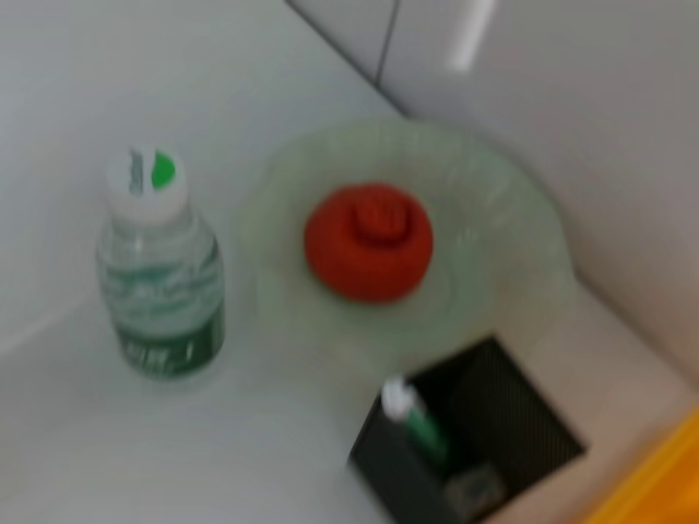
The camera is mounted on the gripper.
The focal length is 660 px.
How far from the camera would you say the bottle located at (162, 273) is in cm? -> ~29.6 centimetres
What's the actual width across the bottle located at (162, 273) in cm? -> ~5.6 centimetres
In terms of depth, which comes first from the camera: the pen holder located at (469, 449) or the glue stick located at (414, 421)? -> the glue stick
